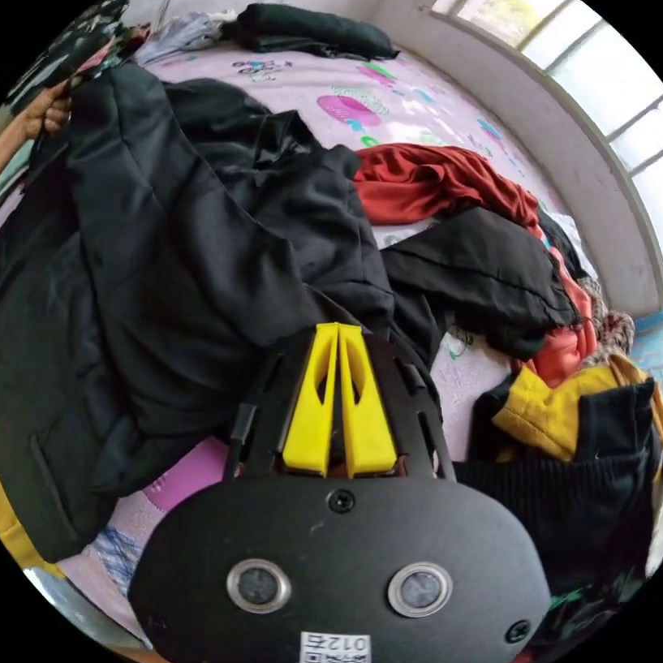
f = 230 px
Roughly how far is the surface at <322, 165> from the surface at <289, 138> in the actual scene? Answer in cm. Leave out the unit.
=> 13.1
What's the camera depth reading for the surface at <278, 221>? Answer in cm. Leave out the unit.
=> 21.9
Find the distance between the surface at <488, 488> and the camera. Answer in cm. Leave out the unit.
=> 22.3
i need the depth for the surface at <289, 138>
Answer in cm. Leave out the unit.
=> 27.7
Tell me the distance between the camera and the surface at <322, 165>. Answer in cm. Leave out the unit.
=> 22.5
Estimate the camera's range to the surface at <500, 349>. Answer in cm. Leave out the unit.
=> 31.9
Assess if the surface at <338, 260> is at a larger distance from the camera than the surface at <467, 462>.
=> Nope
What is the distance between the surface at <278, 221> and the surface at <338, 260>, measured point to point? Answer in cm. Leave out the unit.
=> 7.7
